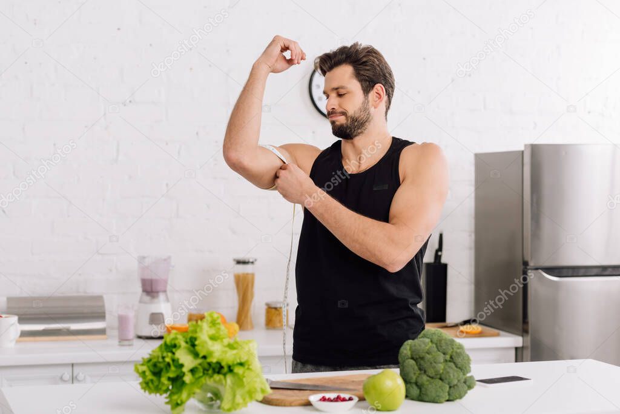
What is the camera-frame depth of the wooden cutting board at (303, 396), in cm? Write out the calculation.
Edges: (264, 396), (362, 387)
True span across the line of sight: about 21.3 cm
Span in pixels = sqrt((362 - 264)^2 + (396 - 387)^2) = 98 px
Focal length: about 700 px
Distance = focal length * true span / span in pixels = 700 * 21.3 / 98 = 152.1 cm
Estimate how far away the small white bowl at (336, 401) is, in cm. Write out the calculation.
Edges: (308, 400), (358, 400)
True span across the line of sight: about 10.0 cm
Span in pixels = 358 - 308 = 50 px
Distance = focal length * true span / span in pixels = 700 * 10.0 / 50 = 140.0 cm
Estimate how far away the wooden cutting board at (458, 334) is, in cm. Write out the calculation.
Edges: (426, 327), (499, 331)
True span across the line of sight: about 32.9 cm
Span in pixels = sqrt((499 - 426)^2 + (331 - 327)^2) = 73 px
Distance = focal length * true span / span in pixels = 700 * 32.9 / 73 = 315.5 cm
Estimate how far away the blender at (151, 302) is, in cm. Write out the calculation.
Edges: (153, 256), (153, 338)
True span across the line of sight: about 34.1 cm
Span in pixels = 338 - 256 = 82 px
Distance = focal length * true span / span in pixels = 700 * 34.1 / 82 = 291.1 cm
